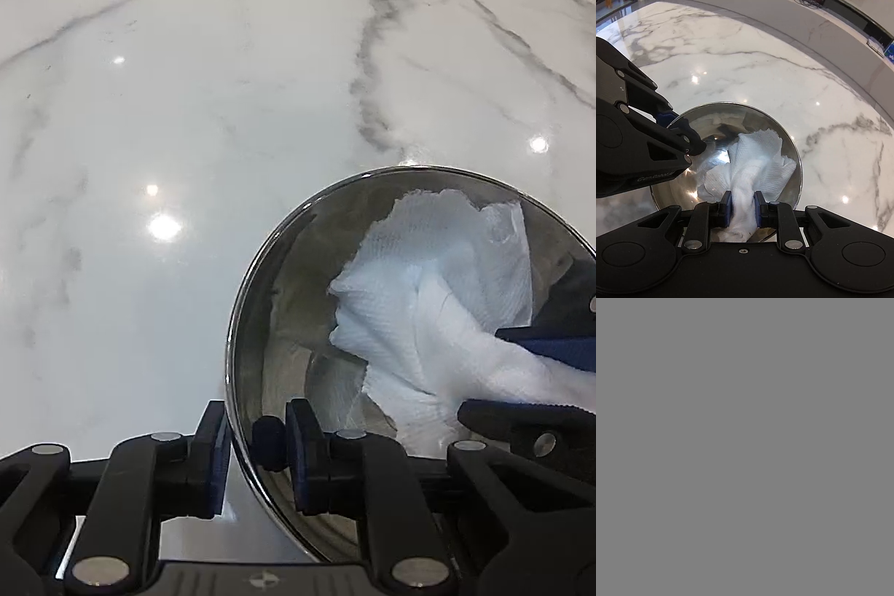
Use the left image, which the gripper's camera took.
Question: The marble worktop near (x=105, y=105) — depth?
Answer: 10.1 in.

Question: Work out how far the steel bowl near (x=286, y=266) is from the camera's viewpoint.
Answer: 6.3 in.

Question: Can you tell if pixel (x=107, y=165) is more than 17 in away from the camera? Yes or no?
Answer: No.

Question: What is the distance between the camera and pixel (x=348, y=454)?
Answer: 3.9 in.

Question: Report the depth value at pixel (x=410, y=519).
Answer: 2.9 in.

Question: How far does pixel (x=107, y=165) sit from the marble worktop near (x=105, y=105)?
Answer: 1.6 in.

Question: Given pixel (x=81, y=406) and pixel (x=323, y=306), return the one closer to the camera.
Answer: Pixel (x=323, y=306).

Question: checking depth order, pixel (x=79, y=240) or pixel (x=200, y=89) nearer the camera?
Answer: Pixel (x=79, y=240).

